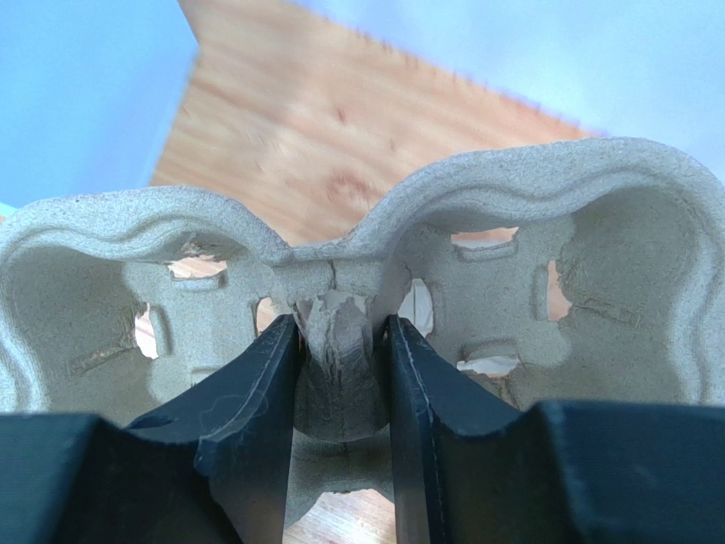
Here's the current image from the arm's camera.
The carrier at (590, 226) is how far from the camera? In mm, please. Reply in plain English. Looks like 149 mm.
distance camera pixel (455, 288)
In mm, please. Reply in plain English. About 159 mm.
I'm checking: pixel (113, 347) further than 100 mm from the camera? yes
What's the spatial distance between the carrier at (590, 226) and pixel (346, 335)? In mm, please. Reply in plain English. Roughly 84 mm.
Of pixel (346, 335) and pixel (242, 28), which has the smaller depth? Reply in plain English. Pixel (346, 335), I think.
